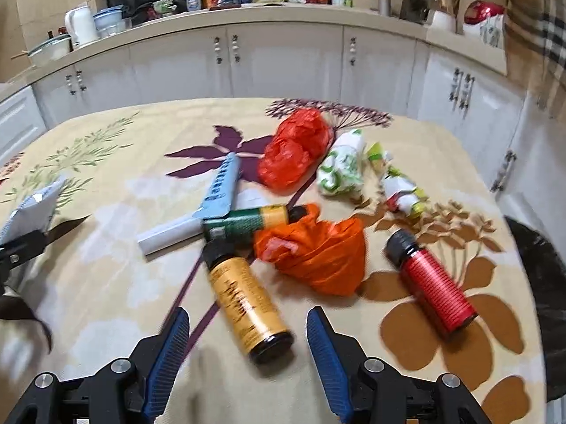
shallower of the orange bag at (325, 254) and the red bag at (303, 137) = orange bag
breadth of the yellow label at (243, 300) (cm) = 2.2
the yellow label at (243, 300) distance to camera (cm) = 12.5
